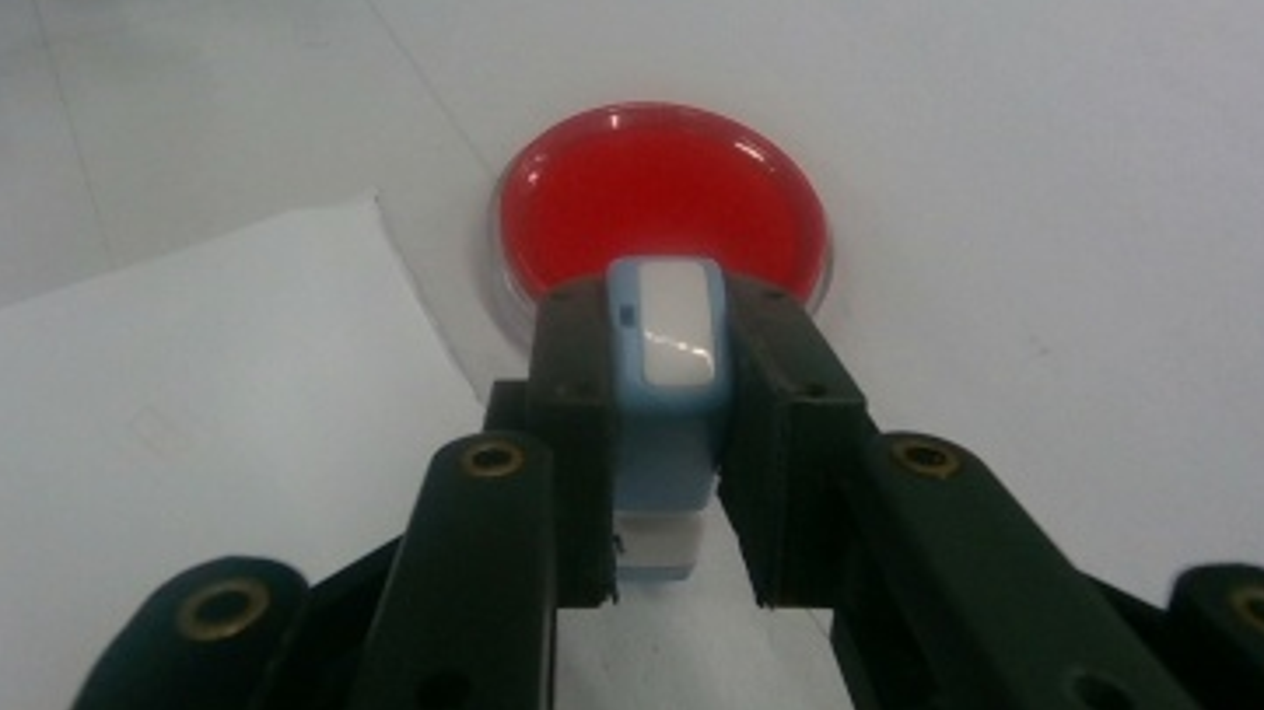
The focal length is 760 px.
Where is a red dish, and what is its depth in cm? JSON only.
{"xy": [649, 180], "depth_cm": 18.6}
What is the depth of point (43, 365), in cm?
16.1
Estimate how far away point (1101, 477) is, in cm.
15.9
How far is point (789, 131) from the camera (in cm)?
21.9
